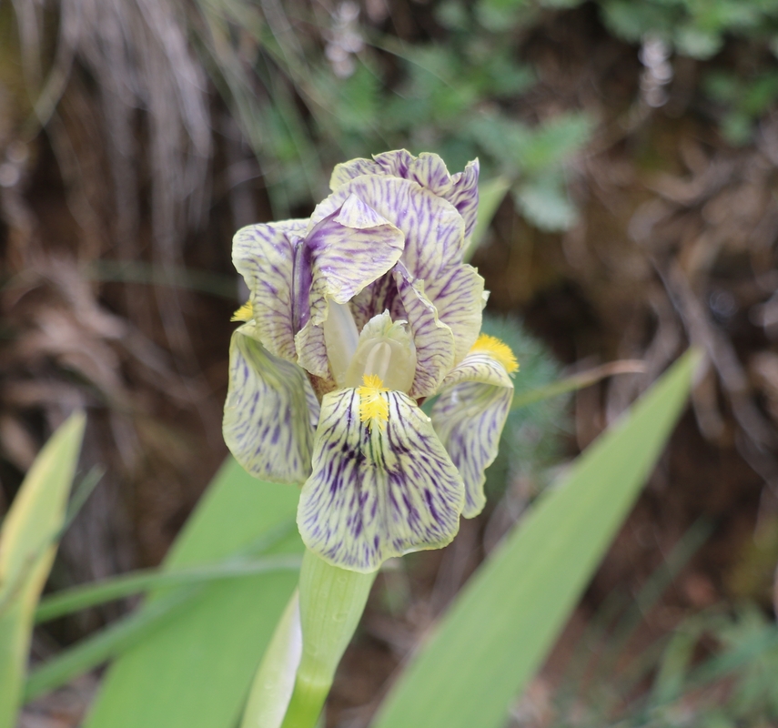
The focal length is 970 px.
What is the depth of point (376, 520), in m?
0.172
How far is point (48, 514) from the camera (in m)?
0.263
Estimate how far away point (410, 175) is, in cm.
18.7
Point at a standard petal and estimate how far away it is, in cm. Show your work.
Position in the image: (338, 270)
Endpoints: (298, 361), (369, 207)
Apparent size = √((369 - 298)² + (361 - 207)²) = 170 px
Physical size ≈ 3.1 cm
Distance from the camera = focal length · physical size / apparent size = 970 · 3.1 / 170 = 17.7 cm
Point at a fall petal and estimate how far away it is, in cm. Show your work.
Position in the image: (378, 485)
Endpoints: (372, 571), (383, 390)
Apparent size = √((383 - 372)² + (571 - 390)²) = 181 px
Physical size ≈ 3.2 cm
Distance from the camera = focal length · physical size / apparent size = 970 · 3.2 / 181 = 17.1 cm
